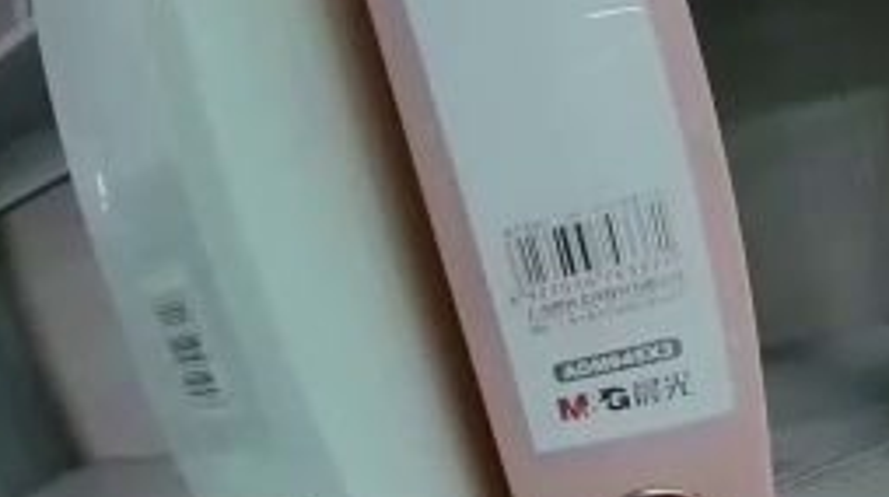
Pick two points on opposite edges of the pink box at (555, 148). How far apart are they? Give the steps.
Real span: about 5.7 cm
Edges: (420, 188), (712, 102)
Span in the image = sqrt((712 - 420)^2 + (188 - 102)^2) = 304 px
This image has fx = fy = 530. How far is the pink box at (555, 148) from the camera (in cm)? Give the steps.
Depth = focal length * real span / span in the image = 530 * 5.7 / 304 = 9.9 cm
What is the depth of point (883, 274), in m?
0.313
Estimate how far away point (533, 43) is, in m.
0.091
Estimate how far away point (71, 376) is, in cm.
46.1
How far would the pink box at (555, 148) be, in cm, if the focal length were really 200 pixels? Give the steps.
Depth = focal length * real span / span in the image = 200 * 5.7 / 304 = 3.8 cm
